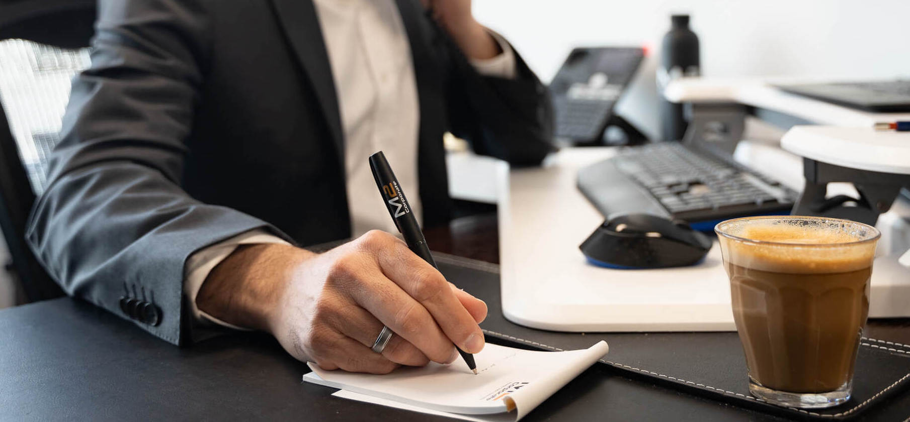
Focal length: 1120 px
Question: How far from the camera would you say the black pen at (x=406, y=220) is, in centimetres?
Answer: 72.5 centimetres.

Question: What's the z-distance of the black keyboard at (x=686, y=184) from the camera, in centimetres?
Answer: I'd estimate 100.9 centimetres.

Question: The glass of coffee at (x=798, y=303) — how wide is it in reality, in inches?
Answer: I'd put it at 3.1 inches.

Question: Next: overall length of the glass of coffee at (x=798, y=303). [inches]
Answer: 4.4 inches end to end.

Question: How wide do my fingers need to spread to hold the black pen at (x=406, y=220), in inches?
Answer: 0.5 inches wide.

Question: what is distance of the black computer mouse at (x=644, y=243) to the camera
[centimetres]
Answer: Approximately 84.9 centimetres.

